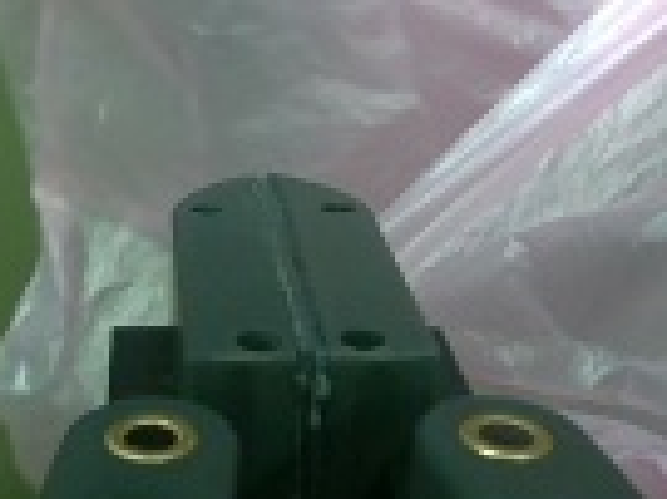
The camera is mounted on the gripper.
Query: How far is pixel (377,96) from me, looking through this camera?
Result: 0.144 meters
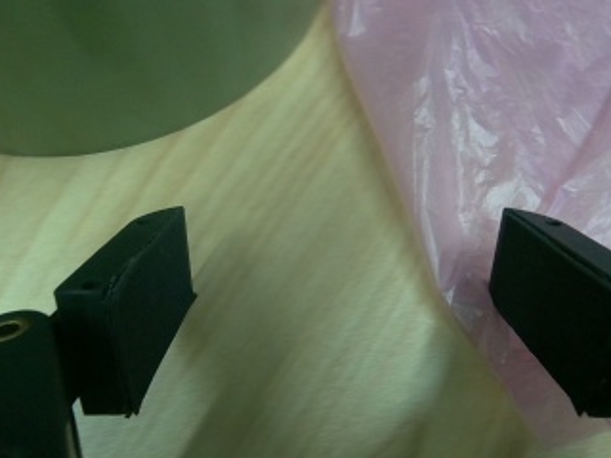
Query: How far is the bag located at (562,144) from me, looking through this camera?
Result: 0.121 meters
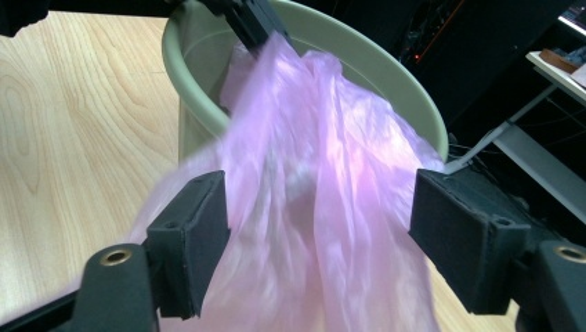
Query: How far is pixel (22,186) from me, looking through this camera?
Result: 0.280 meters
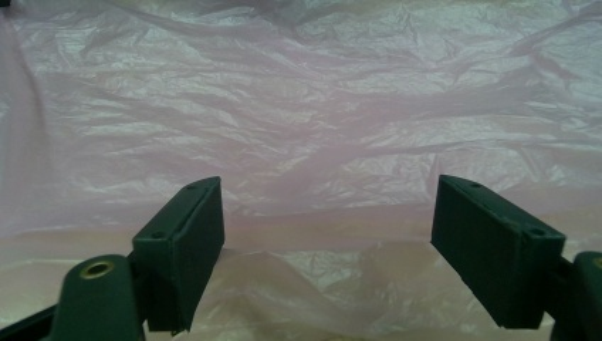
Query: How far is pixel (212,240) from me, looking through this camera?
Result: 0.089 meters
